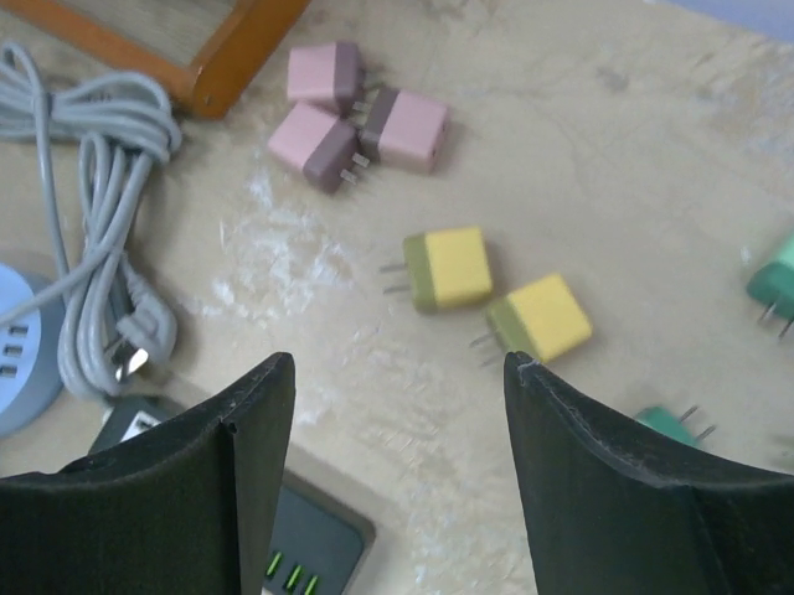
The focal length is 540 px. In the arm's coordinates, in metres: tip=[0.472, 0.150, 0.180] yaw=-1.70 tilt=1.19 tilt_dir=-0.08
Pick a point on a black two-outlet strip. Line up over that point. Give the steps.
Black two-outlet strip: pixel (304, 534)
Spot straight below the gripper: (436, 415)
Offset right in the image ≈ -0.065 m
Offset up in the image ≈ -0.062 m
Image right, in the arm's axes = (cos(yaw), sin(yaw)) = (cos(-1.70), sin(-1.70)) = (-0.129, -0.992)
Image up, in the arm's axes = (-sin(yaw), cos(yaw)) = (0.992, -0.129)
Move = offset right · image right + offset up · image up = -0.065 · (-0.129, -0.992) + (-0.062) · (0.992, -0.129) = (-0.053, 0.072) m
Goal = tip + move = (0.472, 0.150) + (-0.053, 0.072) = (0.419, 0.222) m
Length of the move = √((-0.053)² + 0.072²) = 0.089 m
Already lined up (within 0.02 m)? 0.089 ≥ 0.02, so no
